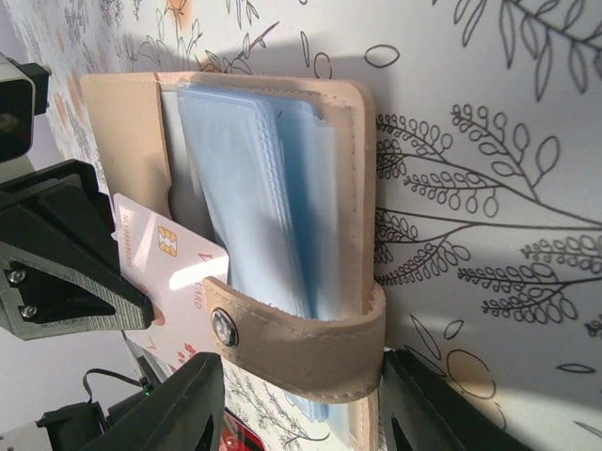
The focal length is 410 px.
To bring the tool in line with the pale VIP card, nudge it left.
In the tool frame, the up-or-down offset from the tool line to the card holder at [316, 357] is 1.3 centimetres up.
